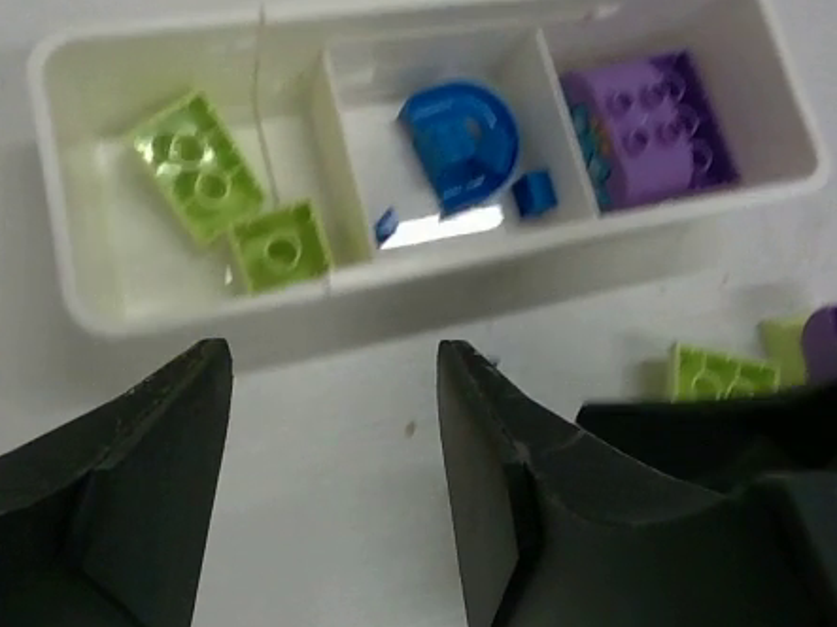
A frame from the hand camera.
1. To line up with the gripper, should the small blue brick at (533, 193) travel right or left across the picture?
left
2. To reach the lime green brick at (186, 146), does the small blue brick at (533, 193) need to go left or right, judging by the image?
left
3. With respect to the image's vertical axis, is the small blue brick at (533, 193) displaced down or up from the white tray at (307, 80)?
down
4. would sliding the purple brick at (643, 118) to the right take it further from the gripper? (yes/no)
Yes
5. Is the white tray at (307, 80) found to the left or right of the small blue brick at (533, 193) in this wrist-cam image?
left
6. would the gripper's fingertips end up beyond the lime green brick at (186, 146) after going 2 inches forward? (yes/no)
No
